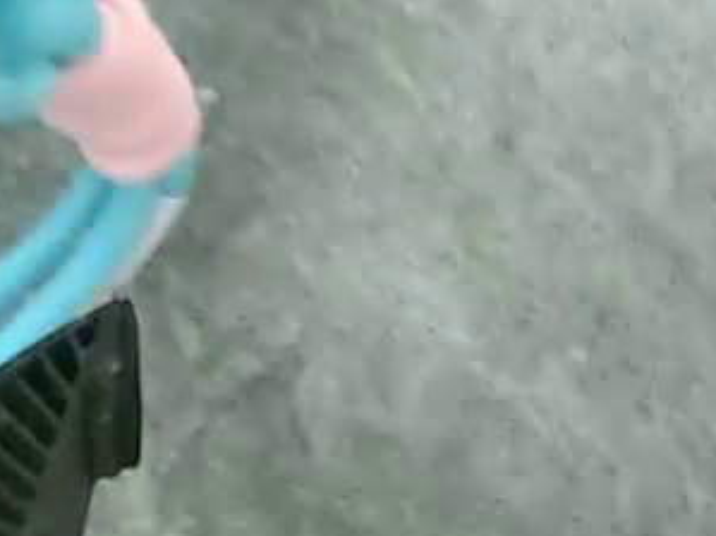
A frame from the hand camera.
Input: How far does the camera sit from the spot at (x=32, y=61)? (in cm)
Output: The spot at (x=32, y=61) sits about 12.6 cm away.
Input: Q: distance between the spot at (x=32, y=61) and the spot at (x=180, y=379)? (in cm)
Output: Best guess: 6.8 cm.
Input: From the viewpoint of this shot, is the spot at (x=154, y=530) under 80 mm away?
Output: No.
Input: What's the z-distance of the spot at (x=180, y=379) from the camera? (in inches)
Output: Looks like 7.0 in.
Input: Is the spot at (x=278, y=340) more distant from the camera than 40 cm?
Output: No.
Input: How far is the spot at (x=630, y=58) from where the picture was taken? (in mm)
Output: Estimated at 210 mm.
